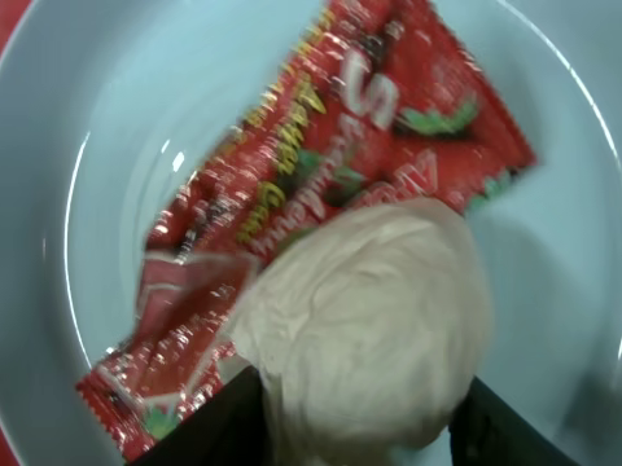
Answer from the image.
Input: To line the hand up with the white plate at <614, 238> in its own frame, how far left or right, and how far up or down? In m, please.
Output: Shift 0.054 m to the right and 0.033 m up.
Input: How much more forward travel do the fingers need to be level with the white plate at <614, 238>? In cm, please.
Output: It's 0.8 cm.
